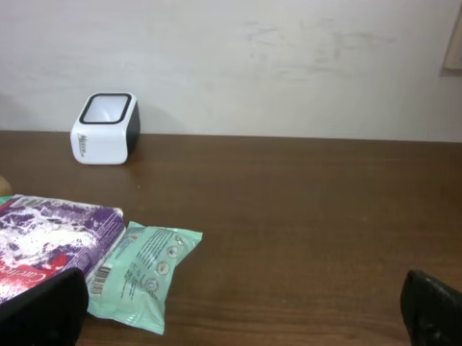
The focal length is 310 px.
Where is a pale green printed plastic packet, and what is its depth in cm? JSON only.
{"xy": [129, 284], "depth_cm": 25.6}
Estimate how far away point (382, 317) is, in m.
0.279
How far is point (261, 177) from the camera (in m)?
0.492
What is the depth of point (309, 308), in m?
0.287
